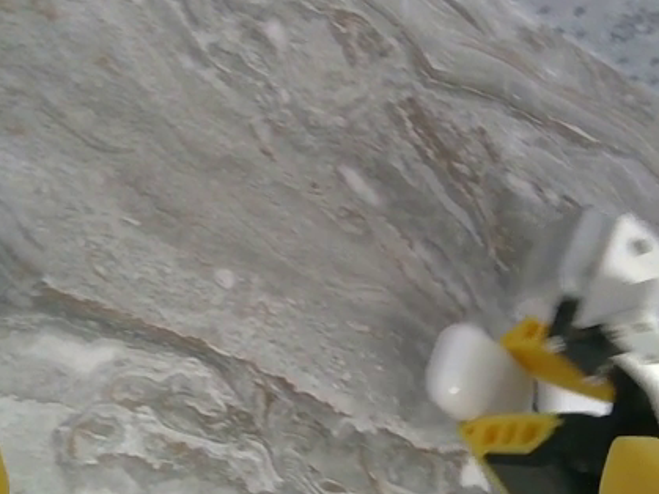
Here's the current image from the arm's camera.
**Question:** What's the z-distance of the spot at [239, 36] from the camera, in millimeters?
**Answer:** roughly 371 millimeters

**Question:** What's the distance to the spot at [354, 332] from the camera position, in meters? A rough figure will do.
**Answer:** roughly 0.34 meters

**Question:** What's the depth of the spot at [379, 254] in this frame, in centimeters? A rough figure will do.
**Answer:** roughly 37 centimeters

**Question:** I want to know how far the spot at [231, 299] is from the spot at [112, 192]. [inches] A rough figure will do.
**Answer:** roughly 3 inches

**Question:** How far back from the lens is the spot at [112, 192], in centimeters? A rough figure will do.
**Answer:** roughly 29 centimeters

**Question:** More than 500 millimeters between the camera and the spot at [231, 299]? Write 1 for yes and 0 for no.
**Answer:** 0

